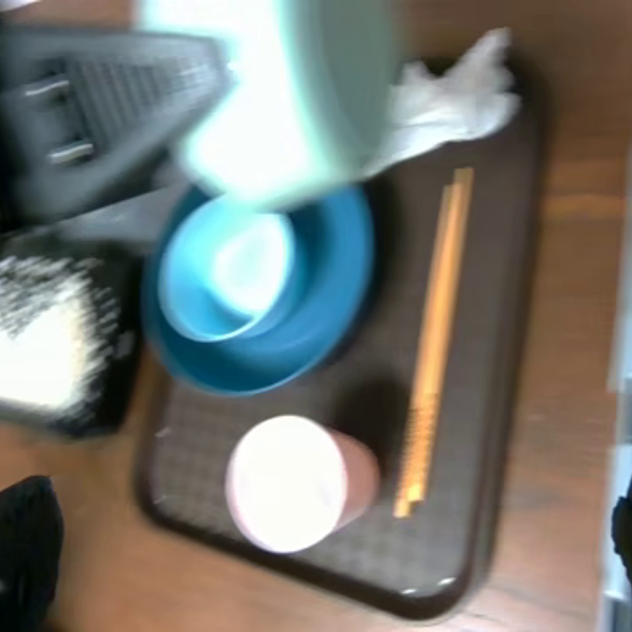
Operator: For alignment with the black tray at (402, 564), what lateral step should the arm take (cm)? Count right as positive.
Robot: 4.7
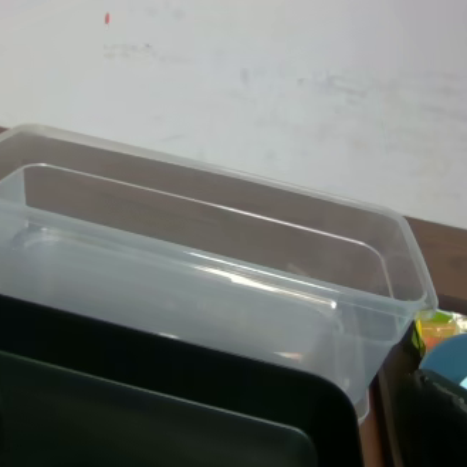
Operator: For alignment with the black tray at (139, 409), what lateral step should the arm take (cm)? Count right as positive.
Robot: -3.5
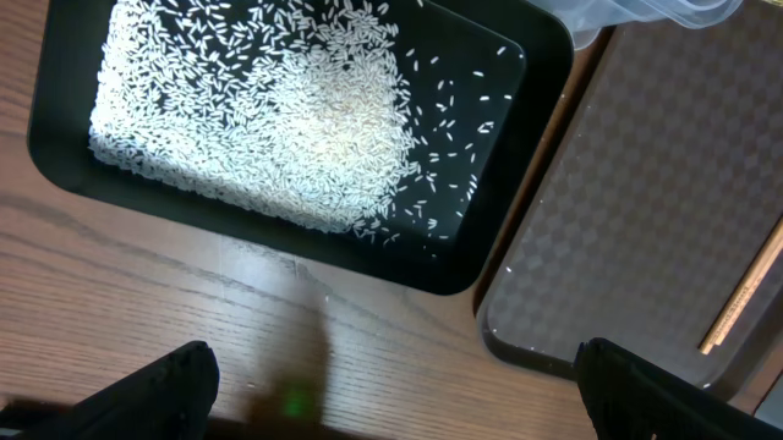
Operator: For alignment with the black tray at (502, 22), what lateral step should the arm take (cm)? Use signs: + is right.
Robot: 6.9
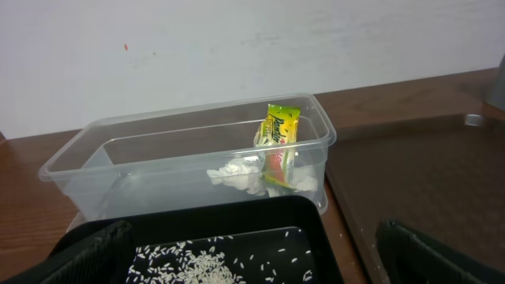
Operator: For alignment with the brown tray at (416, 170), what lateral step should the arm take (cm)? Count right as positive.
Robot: 22.3
